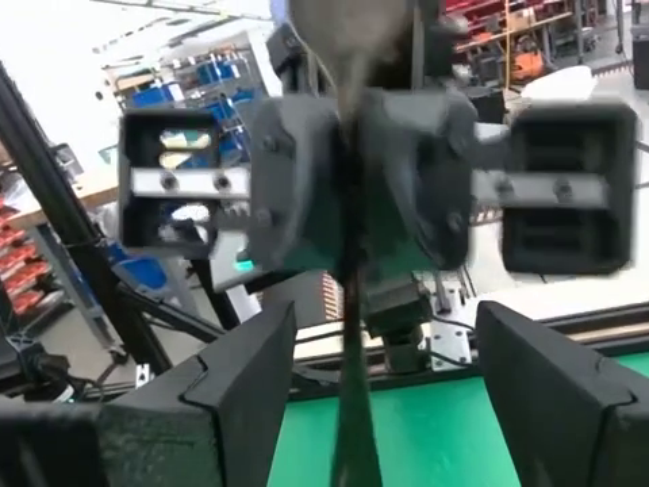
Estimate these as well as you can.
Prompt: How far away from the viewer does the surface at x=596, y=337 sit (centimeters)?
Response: 53.2cm

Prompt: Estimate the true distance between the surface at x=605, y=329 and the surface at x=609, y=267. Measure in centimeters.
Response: 49.2cm

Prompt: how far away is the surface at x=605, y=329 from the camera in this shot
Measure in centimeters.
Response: 54.5cm

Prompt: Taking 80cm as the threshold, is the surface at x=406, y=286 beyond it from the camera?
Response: no

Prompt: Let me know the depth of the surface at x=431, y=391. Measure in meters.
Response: 0.572m

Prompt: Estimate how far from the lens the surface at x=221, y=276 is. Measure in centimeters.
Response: 93.9cm

